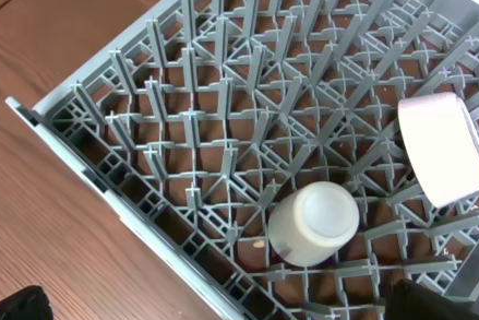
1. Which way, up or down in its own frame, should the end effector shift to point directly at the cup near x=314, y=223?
down
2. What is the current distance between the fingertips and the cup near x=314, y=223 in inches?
8.5
